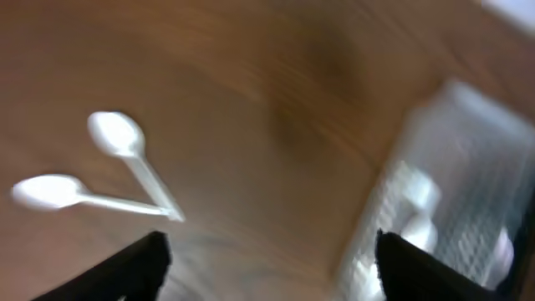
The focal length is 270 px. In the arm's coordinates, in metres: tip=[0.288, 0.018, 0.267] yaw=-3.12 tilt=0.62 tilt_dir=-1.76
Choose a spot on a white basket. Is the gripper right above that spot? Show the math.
White basket: pixel (468, 176)
Where the gripper would land: (238, 204)
Gap right in the image ~ 0.354 m
Gap up in the image ~ 0.045 m
Image right, in the arm's axes = (cos(yaw), sin(yaw)) = (cos(-3.12), sin(-3.12)) = (-1.000, -0.022)
Image up, in the arm's axes = (-sin(yaw), cos(yaw)) = (0.022, -1.000)
Move = gap right * image right + gap up * image up = 0.354 * (-1.000, -0.022) + 0.045 * (0.022, -1.000) = (-0.353, -0.053) m
Target = tip + move = (0.288, 0.018) + (-0.353, -0.053) = (-0.065, -0.035) m
Distance to move = sqrt((-0.353)**2 + (-0.053)**2) = 0.357 m
Lined up (within 0.02 m)? 0.357 >= 0.02, so no
